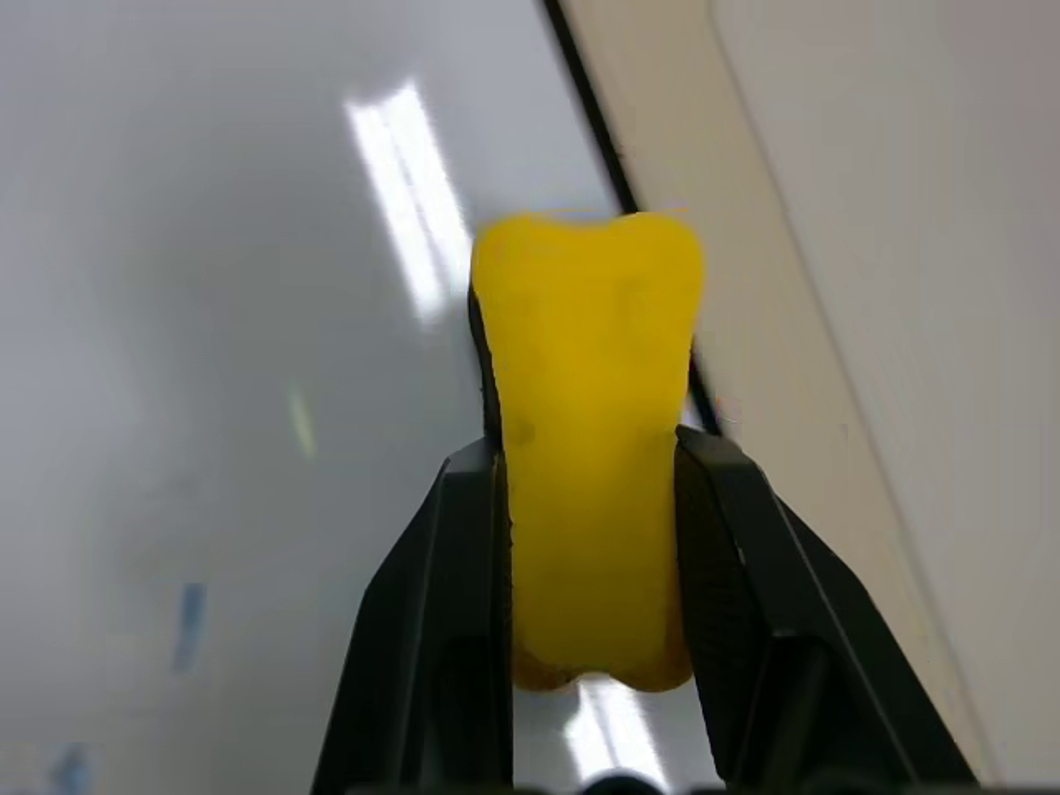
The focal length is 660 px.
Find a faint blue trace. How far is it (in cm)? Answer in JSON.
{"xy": [192, 600], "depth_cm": 10.1}
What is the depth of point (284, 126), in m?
0.11
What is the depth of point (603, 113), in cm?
11.1
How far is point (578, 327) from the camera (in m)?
0.09
